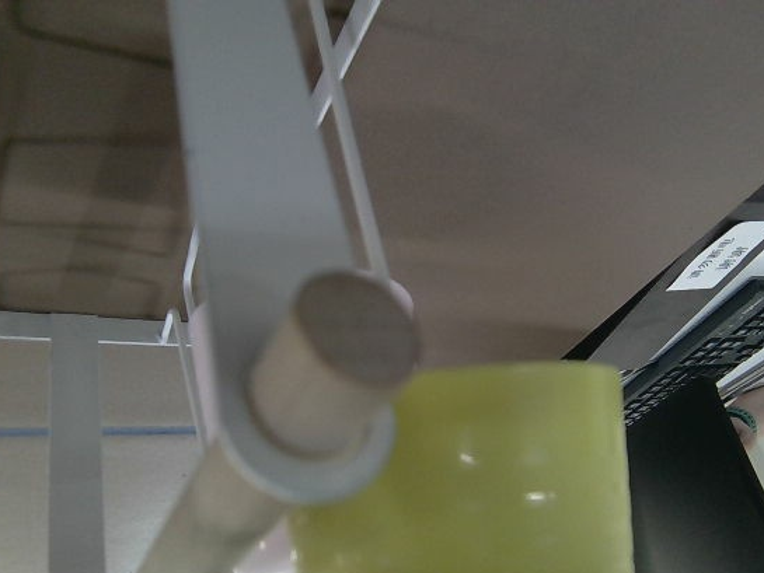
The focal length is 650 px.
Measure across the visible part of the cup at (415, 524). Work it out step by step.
Physical span: about 6.3 cm
Edge pixels: (291, 530), (630, 515)
Apparent span = sqrt((630 - 291)^2 + (530 - 515)^2) = 339 px
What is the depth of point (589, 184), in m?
0.322
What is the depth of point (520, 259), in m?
0.363
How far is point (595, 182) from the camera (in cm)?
32.4
